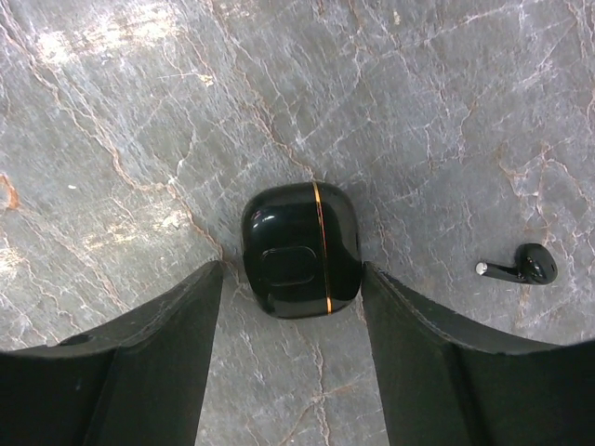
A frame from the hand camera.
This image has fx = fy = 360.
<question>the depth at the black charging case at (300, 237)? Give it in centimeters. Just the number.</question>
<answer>12.8</answer>
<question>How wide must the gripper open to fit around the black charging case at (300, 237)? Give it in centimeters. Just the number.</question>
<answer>4.4</answer>
